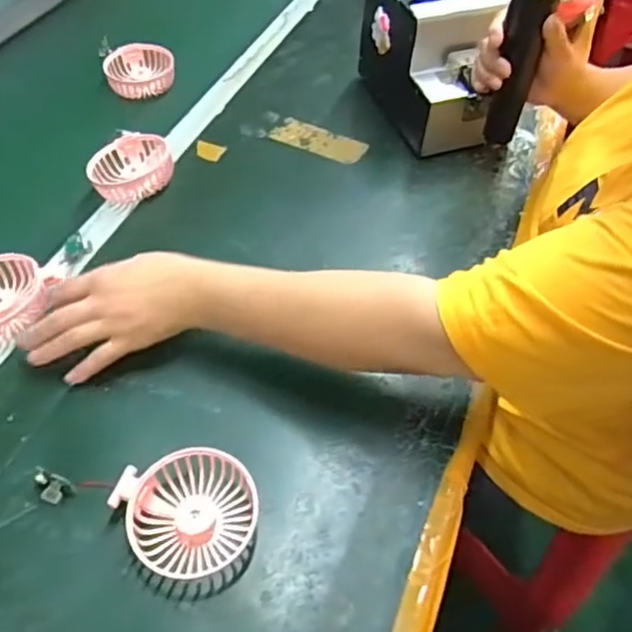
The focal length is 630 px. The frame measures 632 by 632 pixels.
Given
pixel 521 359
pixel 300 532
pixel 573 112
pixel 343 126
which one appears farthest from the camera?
pixel 343 126

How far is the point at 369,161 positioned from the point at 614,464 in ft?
1.333

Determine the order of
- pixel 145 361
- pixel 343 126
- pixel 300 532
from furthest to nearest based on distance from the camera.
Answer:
pixel 343 126, pixel 145 361, pixel 300 532

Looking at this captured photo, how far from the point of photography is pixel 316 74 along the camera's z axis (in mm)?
828

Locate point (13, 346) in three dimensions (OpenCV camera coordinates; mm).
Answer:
(-263, 26, 550)

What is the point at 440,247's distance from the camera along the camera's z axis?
2.121 feet

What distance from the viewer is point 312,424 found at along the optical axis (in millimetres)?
526

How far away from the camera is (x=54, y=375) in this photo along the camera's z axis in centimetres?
53.8

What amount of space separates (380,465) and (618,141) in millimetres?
359

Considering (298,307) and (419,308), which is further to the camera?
(298,307)

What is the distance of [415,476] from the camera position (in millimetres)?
497

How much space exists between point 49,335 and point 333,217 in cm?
32.2

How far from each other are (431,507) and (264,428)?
0.145 m

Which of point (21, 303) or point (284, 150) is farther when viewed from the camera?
point (284, 150)

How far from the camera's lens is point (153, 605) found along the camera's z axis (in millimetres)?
437

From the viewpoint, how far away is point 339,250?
2.216 ft

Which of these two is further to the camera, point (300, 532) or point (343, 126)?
point (343, 126)

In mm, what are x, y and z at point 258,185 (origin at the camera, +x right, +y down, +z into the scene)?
(-66, -149, 711)

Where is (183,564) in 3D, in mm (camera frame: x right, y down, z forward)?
(-91, 171, 443)

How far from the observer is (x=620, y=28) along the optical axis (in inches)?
60.58

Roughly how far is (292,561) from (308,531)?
0.024m

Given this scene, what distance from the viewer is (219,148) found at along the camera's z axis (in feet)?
2.342

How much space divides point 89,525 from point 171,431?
89 mm
